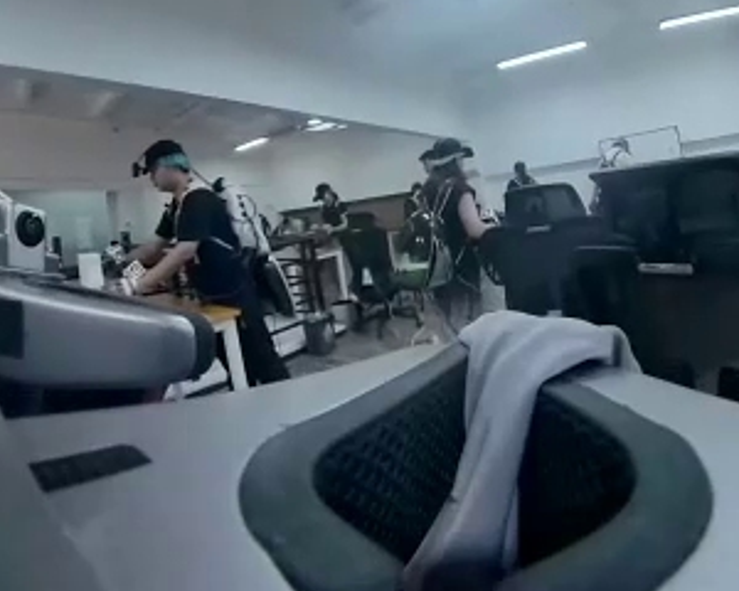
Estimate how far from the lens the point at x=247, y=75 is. 3.29m.
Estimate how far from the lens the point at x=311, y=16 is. 3.46m.
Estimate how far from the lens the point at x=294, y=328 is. 3.57m.
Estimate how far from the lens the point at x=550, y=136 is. 4.49m.
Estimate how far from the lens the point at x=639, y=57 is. 3.44m.
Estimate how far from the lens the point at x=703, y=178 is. 0.39m.
